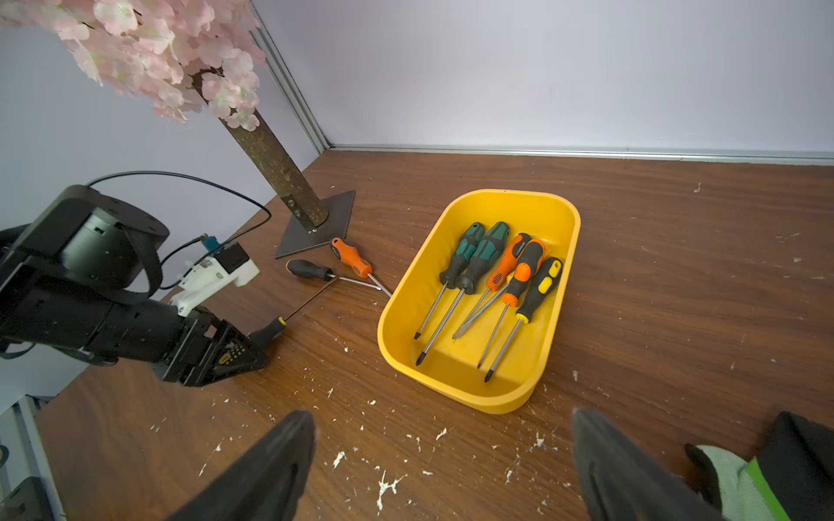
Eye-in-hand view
Align with the orange-handled screwdriver at pixel (345, 252): left or right? Reply in plain English.
=> Should be left.
Give me the fingertip distance to the black screwdriver at pixel (467, 243). Reply in plain English.
=> 30.7 centimeters from the fingertips.
From the tips of the fingers, how far forward along the approach axis is the black-and-yellow screwdriver at pixel (548, 275)? Reply in plain English.
=> Roughly 23.1 centimeters ahead of the tips.
From the wrist camera, does the black-and-yellow screwdriver at pixel (548, 275) show up left or right of the gripper? Reply in plain English.
=> Right!
What's the range from the camera to the orange-handled screwdriver at pixel (345, 252)? Reply in plain English.
=> Around 46.8 centimeters.
